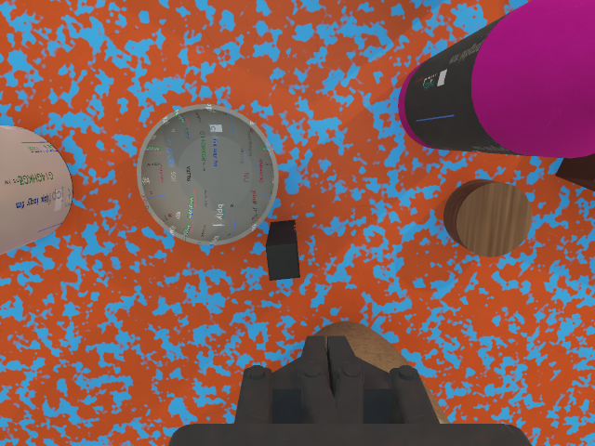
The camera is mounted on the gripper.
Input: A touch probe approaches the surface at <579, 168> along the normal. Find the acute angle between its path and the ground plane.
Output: 0°
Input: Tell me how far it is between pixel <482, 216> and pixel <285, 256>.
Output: 12.8 cm
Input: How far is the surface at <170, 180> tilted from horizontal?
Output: 37°
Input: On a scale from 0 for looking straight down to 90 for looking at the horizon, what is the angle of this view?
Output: 12°
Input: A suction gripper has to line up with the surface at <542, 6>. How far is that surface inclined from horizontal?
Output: 66°
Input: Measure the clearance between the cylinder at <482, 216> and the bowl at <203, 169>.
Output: 11.1 cm
